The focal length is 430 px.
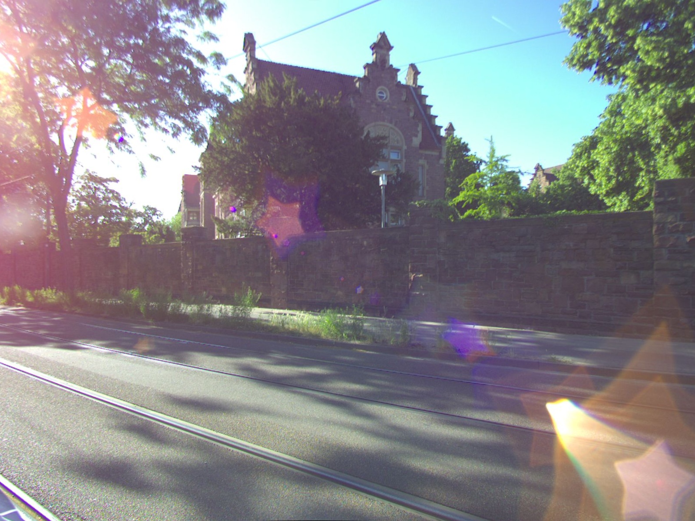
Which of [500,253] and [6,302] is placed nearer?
[500,253]

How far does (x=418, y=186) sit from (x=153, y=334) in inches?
546

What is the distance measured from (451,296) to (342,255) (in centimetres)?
322

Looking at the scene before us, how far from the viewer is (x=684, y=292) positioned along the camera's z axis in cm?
791

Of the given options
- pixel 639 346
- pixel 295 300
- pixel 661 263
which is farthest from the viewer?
pixel 295 300

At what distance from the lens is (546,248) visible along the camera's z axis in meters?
9.24

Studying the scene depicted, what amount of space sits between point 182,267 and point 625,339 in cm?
1384

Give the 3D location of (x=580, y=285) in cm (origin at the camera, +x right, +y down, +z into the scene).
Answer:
(454, 48, 882)

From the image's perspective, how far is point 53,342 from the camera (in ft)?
28.8

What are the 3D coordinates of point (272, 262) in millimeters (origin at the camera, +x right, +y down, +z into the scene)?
(-2365, 67, 13461)

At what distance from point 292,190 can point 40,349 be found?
11.1 m

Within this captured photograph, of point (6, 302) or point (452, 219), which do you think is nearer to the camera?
point (452, 219)

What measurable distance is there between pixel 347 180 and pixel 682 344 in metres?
11.8

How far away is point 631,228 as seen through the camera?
836 centimetres

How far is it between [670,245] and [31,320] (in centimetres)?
1594

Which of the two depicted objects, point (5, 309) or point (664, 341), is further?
point (5, 309)

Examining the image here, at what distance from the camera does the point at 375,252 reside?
1144cm

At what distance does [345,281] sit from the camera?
11957mm

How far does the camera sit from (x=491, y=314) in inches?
383

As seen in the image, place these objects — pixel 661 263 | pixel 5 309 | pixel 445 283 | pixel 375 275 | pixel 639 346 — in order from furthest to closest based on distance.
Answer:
pixel 5 309 > pixel 375 275 > pixel 445 283 > pixel 661 263 > pixel 639 346

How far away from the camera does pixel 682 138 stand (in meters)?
16.6

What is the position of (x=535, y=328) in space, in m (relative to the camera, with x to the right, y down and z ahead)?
(3.82, 1.36, 9.14)

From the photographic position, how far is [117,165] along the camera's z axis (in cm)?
1950
